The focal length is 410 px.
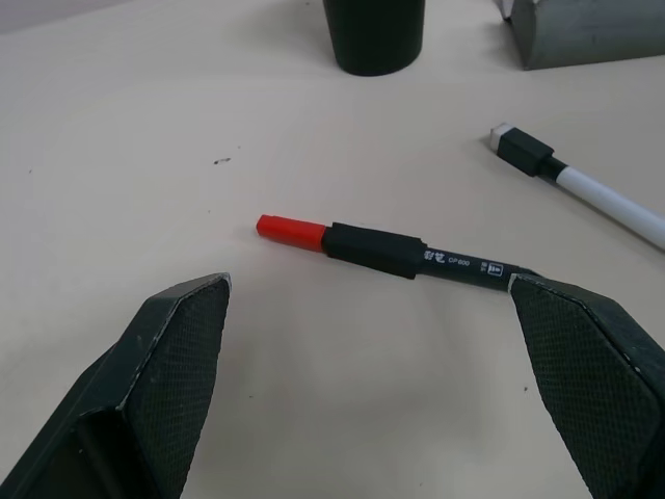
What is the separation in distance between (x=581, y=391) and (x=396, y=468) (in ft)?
0.198

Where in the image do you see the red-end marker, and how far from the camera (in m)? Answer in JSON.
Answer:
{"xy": [390, 251], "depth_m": 0.168}

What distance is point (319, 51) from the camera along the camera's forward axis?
0.945ft

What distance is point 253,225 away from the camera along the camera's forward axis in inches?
7.76

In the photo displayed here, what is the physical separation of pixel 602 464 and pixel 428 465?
5.3 centimetres

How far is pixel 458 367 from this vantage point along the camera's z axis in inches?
5.38

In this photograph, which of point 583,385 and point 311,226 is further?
point 311,226

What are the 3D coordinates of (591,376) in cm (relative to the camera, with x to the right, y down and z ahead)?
(4.5, 2.1, 7.0)

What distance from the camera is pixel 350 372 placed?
0.143 meters

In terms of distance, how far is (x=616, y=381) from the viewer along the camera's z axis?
64 millimetres

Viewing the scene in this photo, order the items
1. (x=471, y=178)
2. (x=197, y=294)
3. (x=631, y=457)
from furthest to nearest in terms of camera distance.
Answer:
(x=471, y=178)
(x=197, y=294)
(x=631, y=457)

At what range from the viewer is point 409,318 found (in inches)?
6.17

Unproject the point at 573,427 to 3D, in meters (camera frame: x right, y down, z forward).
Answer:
(0.045, 0.033, 0.076)

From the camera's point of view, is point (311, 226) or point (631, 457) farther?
point (311, 226)

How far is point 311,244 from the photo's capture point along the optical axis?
18.0 cm

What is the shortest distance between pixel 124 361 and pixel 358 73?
0.251m

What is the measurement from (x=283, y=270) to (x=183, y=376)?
0.352ft

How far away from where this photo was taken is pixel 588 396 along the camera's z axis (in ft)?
0.234
